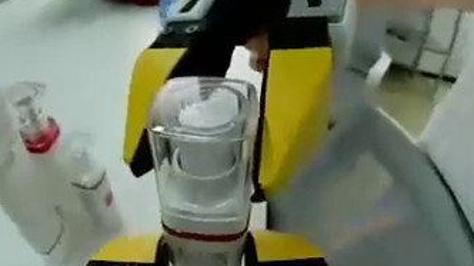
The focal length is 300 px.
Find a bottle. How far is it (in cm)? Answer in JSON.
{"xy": [203, 182], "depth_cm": 7.8}
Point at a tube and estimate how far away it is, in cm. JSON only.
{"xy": [3, 182], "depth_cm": 18.3}
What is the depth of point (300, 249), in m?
0.087
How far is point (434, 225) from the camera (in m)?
0.149
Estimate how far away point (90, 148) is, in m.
0.242
